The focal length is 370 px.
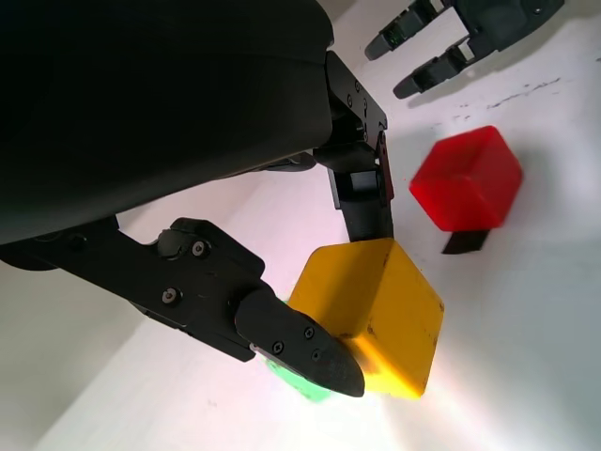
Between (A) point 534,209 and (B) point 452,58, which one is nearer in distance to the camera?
(A) point 534,209

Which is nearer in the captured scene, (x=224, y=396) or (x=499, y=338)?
(x=499, y=338)

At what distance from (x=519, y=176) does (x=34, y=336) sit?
2.240 ft

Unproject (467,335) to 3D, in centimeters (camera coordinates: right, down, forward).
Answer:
(9.3, 6.3, 20.4)

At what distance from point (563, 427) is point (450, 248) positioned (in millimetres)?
122

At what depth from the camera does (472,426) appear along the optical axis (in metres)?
0.173

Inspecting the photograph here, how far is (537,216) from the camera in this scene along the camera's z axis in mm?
224

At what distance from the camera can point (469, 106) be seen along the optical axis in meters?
0.355

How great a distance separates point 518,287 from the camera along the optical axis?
20.2 centimetres

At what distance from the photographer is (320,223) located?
39.5cm

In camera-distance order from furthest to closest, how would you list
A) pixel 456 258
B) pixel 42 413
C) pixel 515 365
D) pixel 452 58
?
pixel 42 413 → pixel 452 58 → pixel 456 258 → pixel 515 365

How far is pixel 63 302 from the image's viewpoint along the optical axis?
1.899ft

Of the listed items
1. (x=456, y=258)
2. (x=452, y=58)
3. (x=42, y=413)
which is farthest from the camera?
(x=42, y=413)

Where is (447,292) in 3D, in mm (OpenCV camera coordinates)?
(93, 44, 231)

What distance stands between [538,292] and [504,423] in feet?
0.227

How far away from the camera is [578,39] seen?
312 millimetres

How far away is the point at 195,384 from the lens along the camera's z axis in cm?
35.3

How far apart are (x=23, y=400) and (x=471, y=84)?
772 millimetres

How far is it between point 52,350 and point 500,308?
65.4 cm

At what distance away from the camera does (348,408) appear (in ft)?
0.729

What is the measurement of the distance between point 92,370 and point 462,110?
0.662 m

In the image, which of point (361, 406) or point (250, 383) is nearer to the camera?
point (361, 406)

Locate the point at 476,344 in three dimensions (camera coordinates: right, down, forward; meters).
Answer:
(0.095, 0.065, 0.197)
